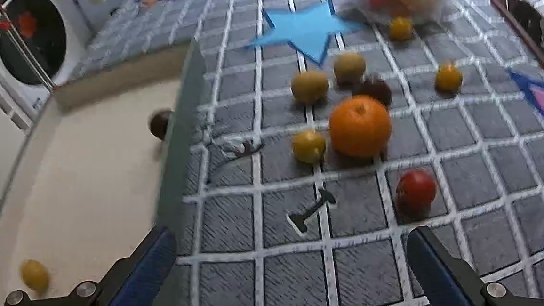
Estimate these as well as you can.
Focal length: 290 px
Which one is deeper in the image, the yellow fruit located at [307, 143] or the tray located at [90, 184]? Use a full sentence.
Comparing how far the tray located at [90, 184] and the yellow fruit located at [307, 143] are from the camera, the farther is the tray.
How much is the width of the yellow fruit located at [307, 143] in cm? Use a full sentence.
The width across the yellow fruit located at [307, 143] works out to 2.1 cm.
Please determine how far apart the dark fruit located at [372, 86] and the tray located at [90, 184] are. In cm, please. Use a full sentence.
The actual distance between the dark fruit located at [372, 86] and the tray located at [90, 184] is close to 23.9 cm.
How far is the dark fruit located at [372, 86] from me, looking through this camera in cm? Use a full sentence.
Along the camera's viewing axis, the dark fruit located at [372, 86] is 18.8 cm out.
